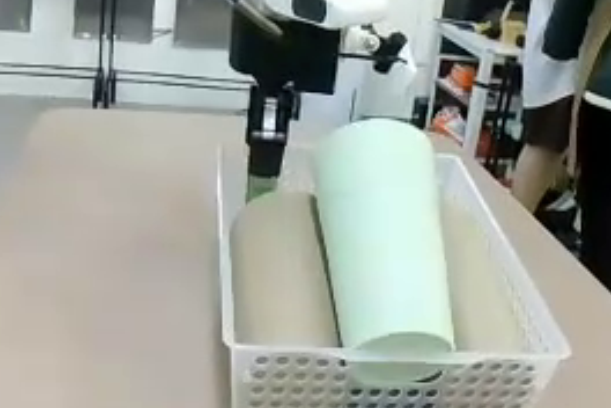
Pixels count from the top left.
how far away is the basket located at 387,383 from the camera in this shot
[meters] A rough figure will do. roughly 0.49 m
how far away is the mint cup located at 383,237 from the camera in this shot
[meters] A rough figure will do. roughly 0.51 m
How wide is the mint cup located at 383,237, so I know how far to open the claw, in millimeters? roughly 75 mm
